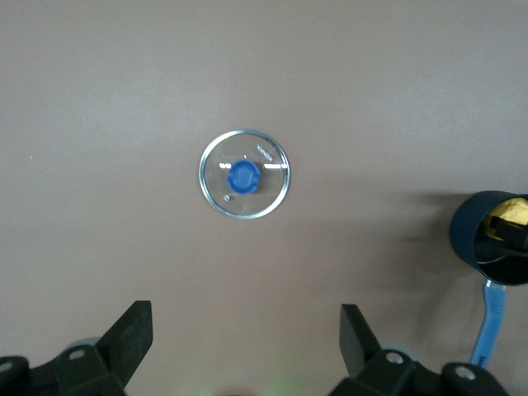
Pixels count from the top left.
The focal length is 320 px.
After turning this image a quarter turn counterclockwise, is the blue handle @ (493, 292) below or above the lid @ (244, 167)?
above

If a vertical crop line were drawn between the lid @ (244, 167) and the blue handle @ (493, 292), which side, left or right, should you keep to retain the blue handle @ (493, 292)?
right

